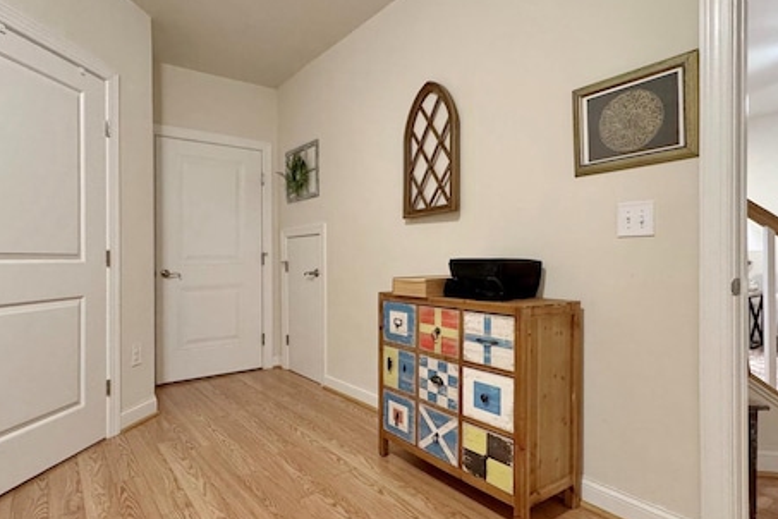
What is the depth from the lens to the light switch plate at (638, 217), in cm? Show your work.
Edge pixels: (616, 219), (654, 219)
Physical size across the line of sight ≈ 12.7 cm
Apparent size = 654 - 616 = 38 px
Focal length ≈ 420 px
Depth = focal length * physical size / apparent size = 420 * 12.7 / 38 = 140.4 cm
